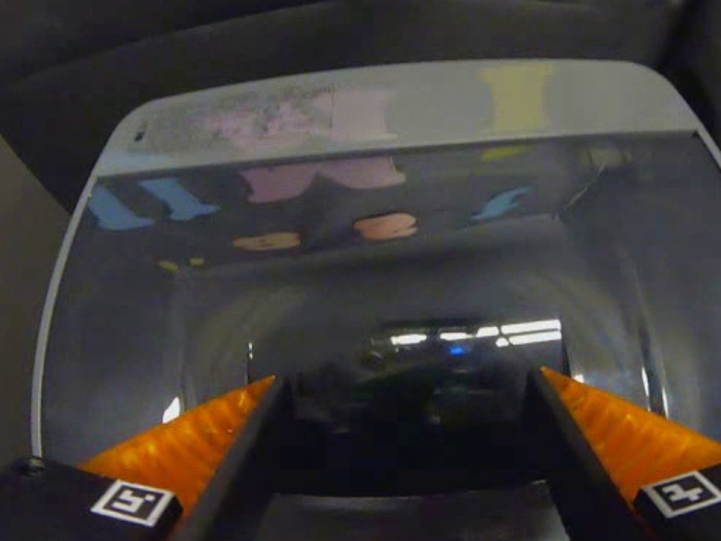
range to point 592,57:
66.0 centimeters
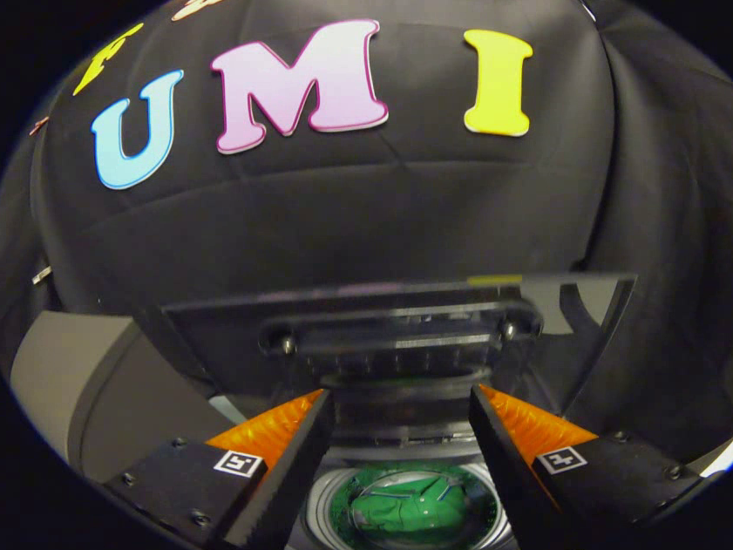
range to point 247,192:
54.9 centimeters
